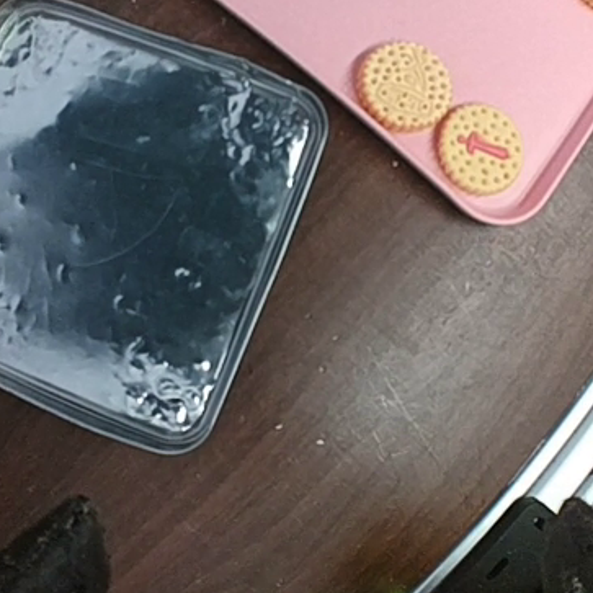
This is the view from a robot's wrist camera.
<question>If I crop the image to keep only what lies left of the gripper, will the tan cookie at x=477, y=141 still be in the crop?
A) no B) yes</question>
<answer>A) no</answer>
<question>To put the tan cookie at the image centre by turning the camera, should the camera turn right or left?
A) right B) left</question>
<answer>A) right</answer>
